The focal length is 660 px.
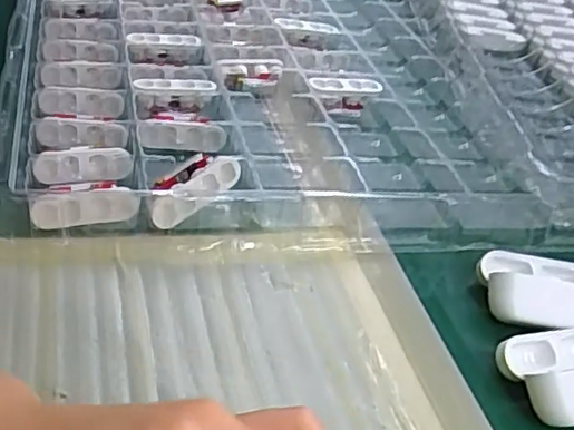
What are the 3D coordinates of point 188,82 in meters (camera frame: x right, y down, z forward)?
(-0.076, -0.102, 0.503)

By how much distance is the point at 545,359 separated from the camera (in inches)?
14.66

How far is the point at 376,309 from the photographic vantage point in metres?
0.384

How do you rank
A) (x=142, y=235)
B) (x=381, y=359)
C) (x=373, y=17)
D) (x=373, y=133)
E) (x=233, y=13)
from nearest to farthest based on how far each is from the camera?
(x=381, y=359) → (x=142, y=235) → (x=373, y=133) → (x=233, y=13) → (x=373, y=17)

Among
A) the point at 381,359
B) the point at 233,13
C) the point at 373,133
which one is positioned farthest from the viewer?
the point at 233,13

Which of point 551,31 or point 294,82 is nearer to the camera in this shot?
point 294,82

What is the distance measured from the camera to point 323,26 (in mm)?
643

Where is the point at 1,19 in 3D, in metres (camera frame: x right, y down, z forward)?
(-0.380, -0.262, 0.835)

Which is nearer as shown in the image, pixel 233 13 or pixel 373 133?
pixel 373 133

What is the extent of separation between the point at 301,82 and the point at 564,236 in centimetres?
22.7

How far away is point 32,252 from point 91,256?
34 millimetres

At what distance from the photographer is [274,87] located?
1.827 feet

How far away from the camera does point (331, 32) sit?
637mm

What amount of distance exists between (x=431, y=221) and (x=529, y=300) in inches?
3.56

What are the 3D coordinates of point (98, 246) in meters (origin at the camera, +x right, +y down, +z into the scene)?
(-0.111, 0.019, 0.375)

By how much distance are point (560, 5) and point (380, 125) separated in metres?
0.316

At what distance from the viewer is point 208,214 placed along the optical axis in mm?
412

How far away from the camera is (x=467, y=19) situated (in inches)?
26.45

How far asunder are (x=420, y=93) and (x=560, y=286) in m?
0.266

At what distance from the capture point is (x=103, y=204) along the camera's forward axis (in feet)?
1.255

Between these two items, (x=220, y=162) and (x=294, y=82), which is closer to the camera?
(x=220, y=162)

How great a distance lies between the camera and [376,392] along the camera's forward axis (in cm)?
33.1

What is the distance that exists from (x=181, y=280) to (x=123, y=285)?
0.109ft
